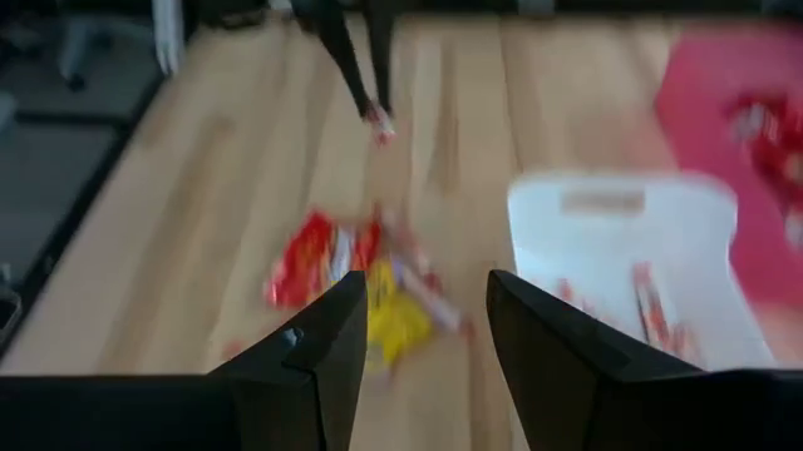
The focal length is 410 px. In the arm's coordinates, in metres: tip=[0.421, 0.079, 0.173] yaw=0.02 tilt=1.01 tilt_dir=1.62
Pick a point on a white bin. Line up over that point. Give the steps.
White bin: pixel (661, 224)
Where the gripper would land: (431, 425)
Gap right in the image ≈ 0.163 m
Gap up in the image ≈ 0.116 m
Image right, in the arm's axes = (cos(yaw), sin(yaw)) = (cos(0.02), sin(0.02)) = (1.000, 0.020)
Image up, in the arm's axes = (-sin(yaw), cos(yaw)) = (-0.020, 1.000)
Move = gap right * image right + gap up * image up = 0.163 * (1.000, 0.020) + 0.116 * (-0.020, 1.000) = (0.161, 0.119) m
New position = tip + move = (0.421, 0.079) + (0.161, 0.119) = (0.582, 0.198) m
Distance to move = sqrt(0.161^2 + 0.119^2) = 0.200 m
Lined up to begin with (within 0.02 m)? 0.200 >= 0.02, so no
